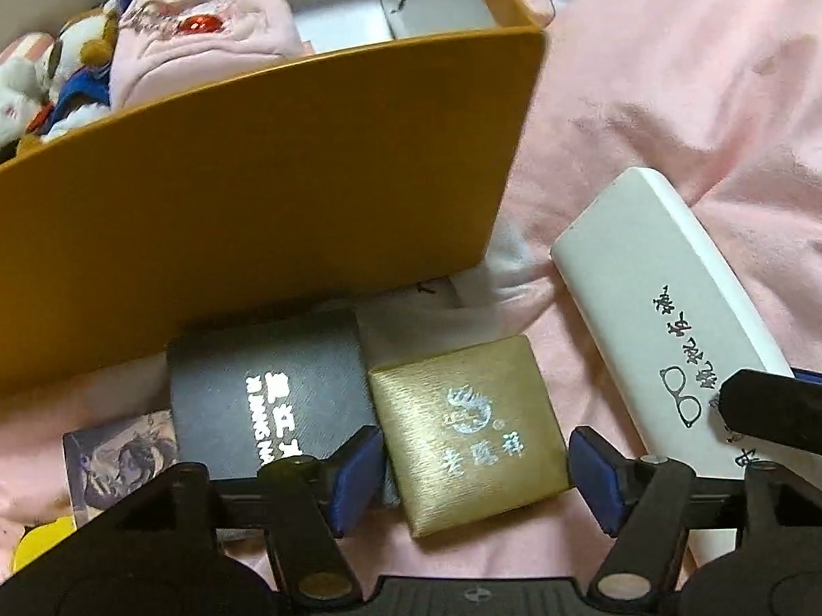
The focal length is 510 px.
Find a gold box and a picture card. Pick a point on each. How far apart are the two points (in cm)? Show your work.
Gold box: pixel (468, 428), depth ~ 15.0 cm
Picture card: pixel (114, 462), depth ~ 15.1 cm
Difference in the image plane ~ 13.6 cm
Depth difference = 15.1 - 15.0 = 0.1 cm
Distance = sqrt(difference in the image plane**2 + depth difference**2) = sqrt(13.6**2 + 0.1**2) = 13.6 cm
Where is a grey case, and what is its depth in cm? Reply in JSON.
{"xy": [264, 387], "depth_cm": 16.3}
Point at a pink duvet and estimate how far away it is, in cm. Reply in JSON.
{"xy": [782, 101], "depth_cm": 14.2}
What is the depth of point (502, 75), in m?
0.113
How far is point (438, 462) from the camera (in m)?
0.146
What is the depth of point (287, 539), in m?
0.073
